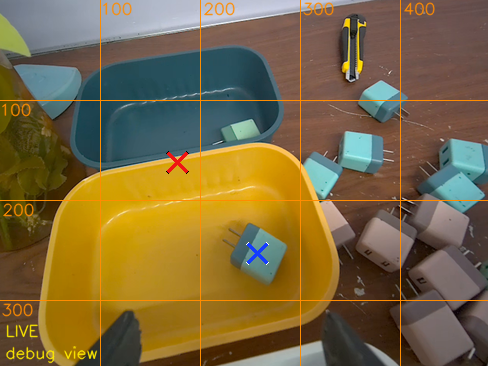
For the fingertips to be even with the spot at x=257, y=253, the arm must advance 5.1 in.
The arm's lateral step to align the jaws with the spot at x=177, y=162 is 2.0 in to the left.
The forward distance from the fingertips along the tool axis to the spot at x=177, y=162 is 7.3 in.
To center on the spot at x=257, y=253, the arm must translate right.
